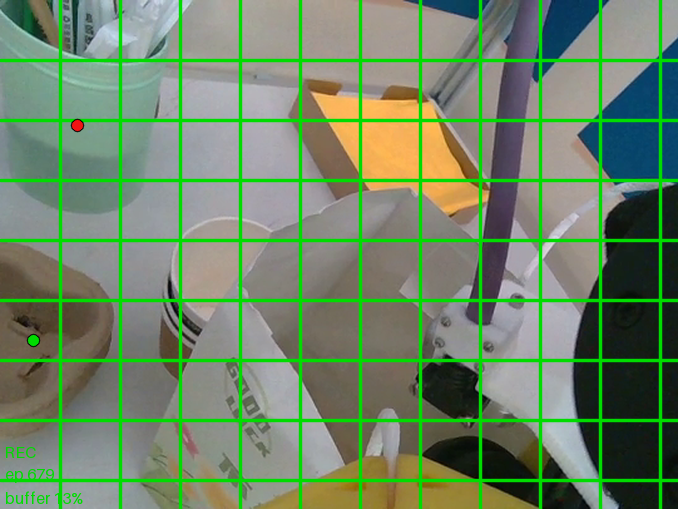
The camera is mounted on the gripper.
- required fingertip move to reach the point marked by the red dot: left by 22.7 centimeters, up by 3.2 centimeters and forward by 30.3 centimeters
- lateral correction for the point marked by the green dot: left by 23.6 centimeters
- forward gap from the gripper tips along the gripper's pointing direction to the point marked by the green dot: 20.9 centimeters
